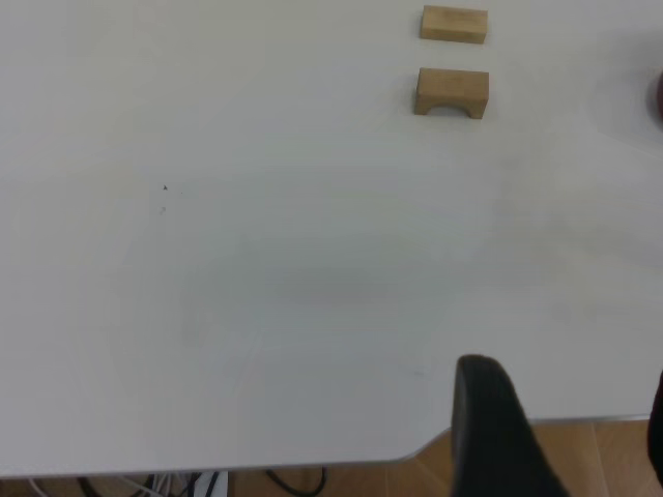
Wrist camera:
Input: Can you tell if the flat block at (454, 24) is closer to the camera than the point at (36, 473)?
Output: no
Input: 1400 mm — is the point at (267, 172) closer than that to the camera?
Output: yes
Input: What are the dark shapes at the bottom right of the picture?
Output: They look like the fingers of the gripper.
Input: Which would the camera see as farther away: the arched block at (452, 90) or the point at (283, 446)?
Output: the arched block at (452, 90)
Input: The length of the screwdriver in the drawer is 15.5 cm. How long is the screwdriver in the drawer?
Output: The screwdriver in the drawer is 15.5 cm long.
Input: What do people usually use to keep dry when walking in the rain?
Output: An umbrella
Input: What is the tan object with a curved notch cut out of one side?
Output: An arched wooden block
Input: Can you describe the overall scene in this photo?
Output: A mostly bare white tabletop is seen from above, with two small wooden blocks near its far side and part of a dark reddish object at the right edge. Black gripper fingers reach in at the lower right. Below the table's near edge, a brown floor and some loose cables can be seen.
